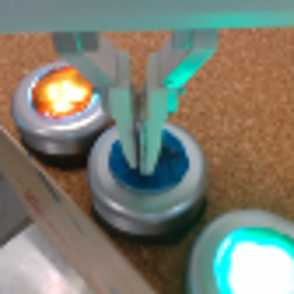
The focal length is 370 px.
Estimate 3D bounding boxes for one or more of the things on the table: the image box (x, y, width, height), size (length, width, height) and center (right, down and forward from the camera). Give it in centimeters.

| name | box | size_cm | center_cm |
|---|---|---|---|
| round silver push light | [88, 122, 118, 116] | [6.5, 5.8, 4.4] | [0.0, 2.2, 21.4] |
| round silver push light | [10, 60, 98, 94] | [6.2, 5.0, 4.5] | [-5.8, -1.8, 24.3] |

